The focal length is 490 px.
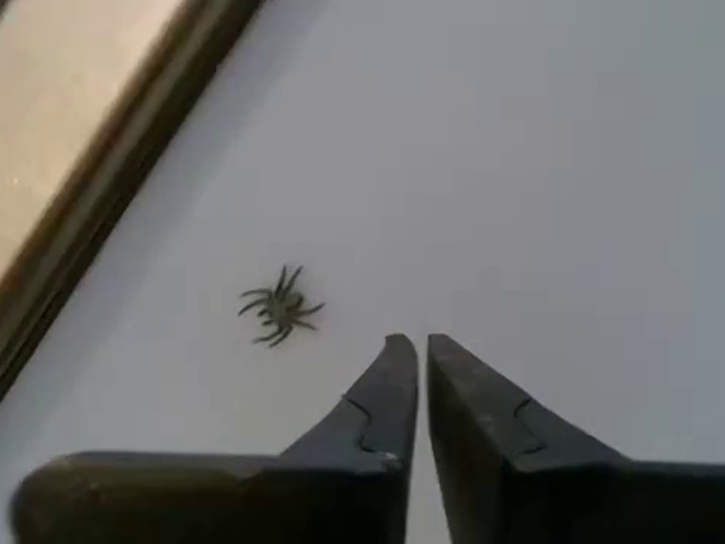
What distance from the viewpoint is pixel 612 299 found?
0.186 m

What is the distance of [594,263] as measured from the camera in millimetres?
188

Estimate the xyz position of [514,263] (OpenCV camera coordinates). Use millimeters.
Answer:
(60, -3, 193)

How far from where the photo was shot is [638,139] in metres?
0.190

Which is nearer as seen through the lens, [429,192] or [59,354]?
[429,192]

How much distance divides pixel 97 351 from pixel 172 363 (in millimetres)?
38

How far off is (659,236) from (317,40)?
163 mm

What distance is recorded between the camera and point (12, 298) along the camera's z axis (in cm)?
21.4

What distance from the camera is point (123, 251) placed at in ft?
0.727

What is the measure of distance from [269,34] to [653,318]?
7.86 inches

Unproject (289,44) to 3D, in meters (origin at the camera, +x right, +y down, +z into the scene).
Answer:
(-0.033, -0.102, 0.219)

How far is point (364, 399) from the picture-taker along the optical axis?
0.074m

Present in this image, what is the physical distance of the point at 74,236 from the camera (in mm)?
212

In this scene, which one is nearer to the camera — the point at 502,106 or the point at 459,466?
the point at 459,466

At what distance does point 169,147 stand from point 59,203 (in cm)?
5.3

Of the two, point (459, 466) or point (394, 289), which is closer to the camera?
point (459, 466)

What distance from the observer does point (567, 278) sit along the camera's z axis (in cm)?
18.9

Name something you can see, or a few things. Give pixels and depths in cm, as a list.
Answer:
- grey tabletop (597, 182): 19.1 cm
